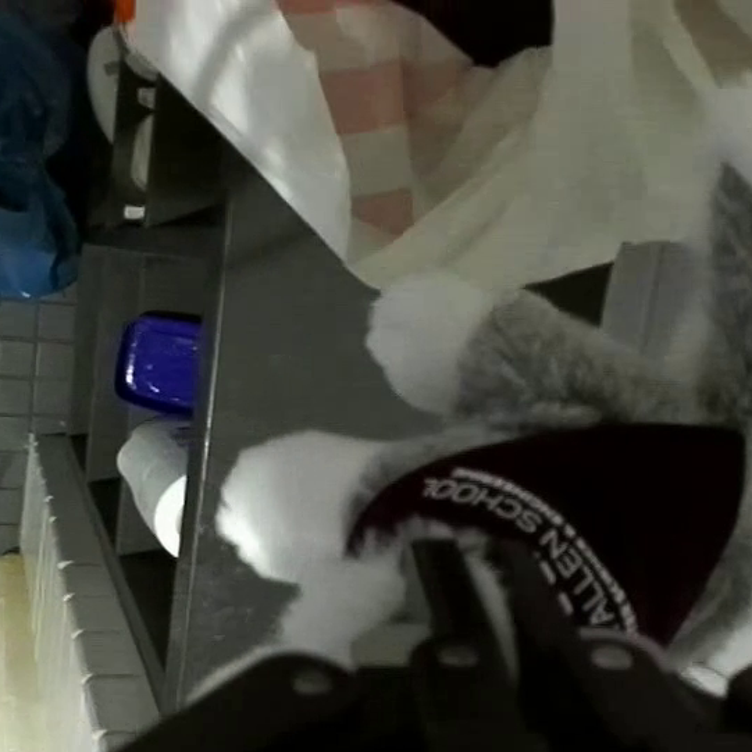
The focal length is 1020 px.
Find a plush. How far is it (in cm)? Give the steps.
Pixel: (591, 456)
Edge pixels: (492, 292), (705, 653)
Size in the image = sqrt((705 - 492)**2 + (653 - 292)**2) = 419 px
Real size ~ 7.5 cm
Depth = focal length * real size / size in the image = 1020 * 7.5 / 419 = 18.3 cm
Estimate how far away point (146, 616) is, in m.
0.681
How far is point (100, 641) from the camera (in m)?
0.703
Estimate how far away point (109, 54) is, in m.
1.138
